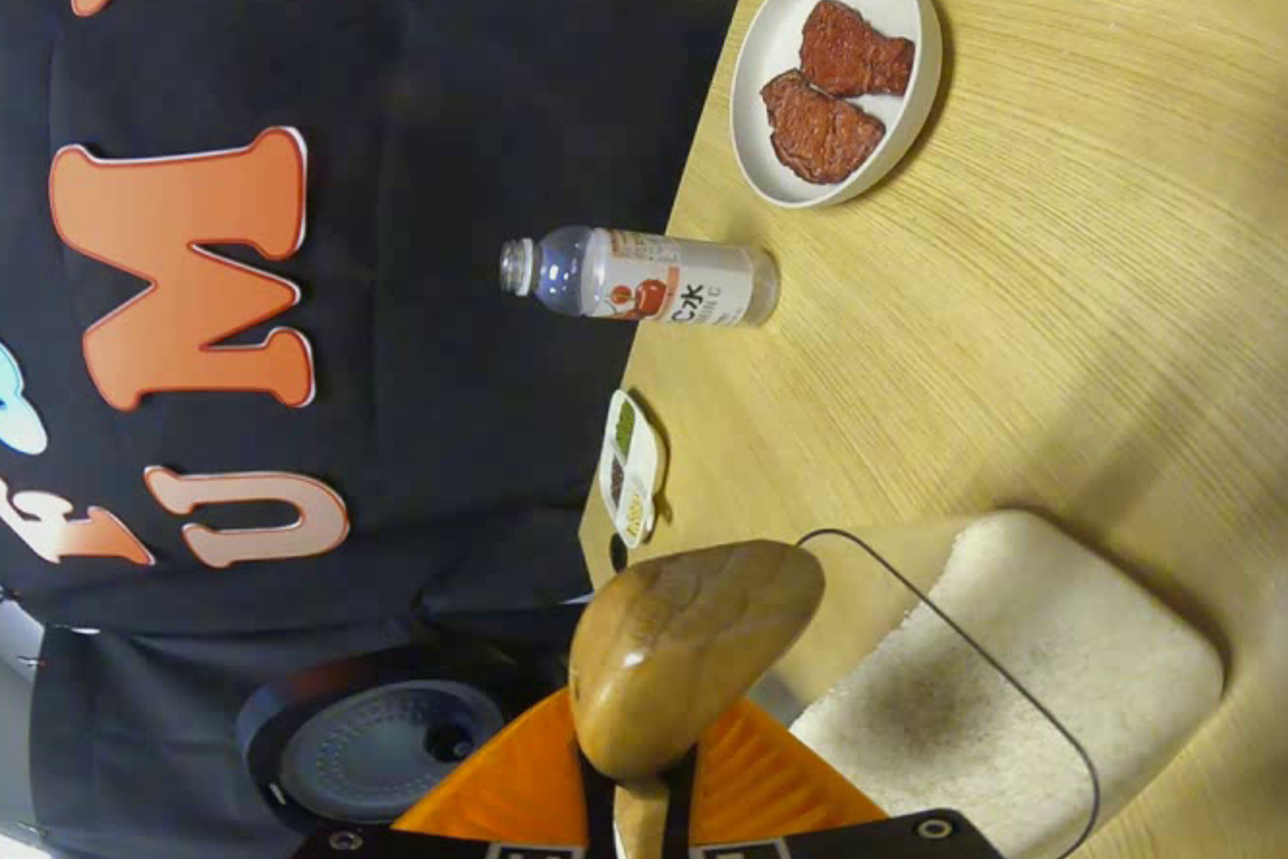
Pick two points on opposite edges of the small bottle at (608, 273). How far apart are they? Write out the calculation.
Physical size ≈ 19.7 cm
Endpoints: (500, 263), (777, 291)
Size in pixels = √((777 - 500)² + (291 - 263)²) = 278 px
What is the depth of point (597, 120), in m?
0.596
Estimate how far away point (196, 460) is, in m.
0.756
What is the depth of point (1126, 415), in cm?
19.2
